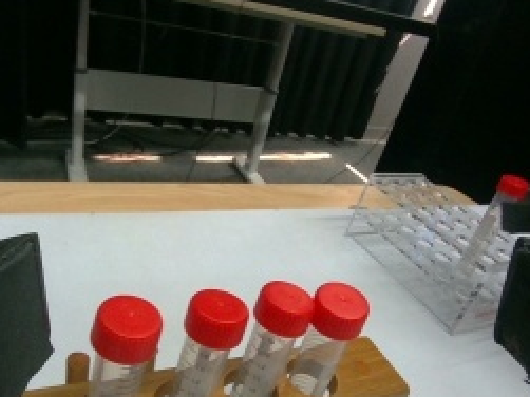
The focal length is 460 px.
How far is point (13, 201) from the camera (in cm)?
44.9
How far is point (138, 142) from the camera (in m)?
2.093
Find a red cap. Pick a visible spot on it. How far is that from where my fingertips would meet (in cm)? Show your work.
Where the fingertips would meet: pixel (267, 266), depth ≈ 11.4 cm
Red cap: pixel (127, 328), depth ≈ 13.8 cm
Ahead = object depth - fingertip depth = 13.8 - 11.4 = 2.4 cm
Right of the fingertips ≈ -4.0 cm
Down from the fingertips ≈ 2.0 cm
Distance = √(ahead² + right² + down²) = √(2.4² + (-4.0)² + 2.0²) = 5.1 cm
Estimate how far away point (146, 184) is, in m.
0.537
